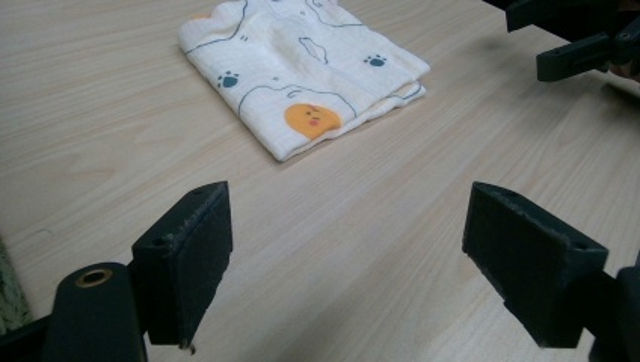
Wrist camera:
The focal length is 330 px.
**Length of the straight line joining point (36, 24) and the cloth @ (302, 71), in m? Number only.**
0.203

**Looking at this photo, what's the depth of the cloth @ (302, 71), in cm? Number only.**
23.4

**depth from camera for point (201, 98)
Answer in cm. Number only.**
22.0

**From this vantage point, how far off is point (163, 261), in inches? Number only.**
2.5

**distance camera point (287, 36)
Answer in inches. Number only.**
9.6

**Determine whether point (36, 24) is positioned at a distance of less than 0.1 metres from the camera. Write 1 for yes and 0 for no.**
0

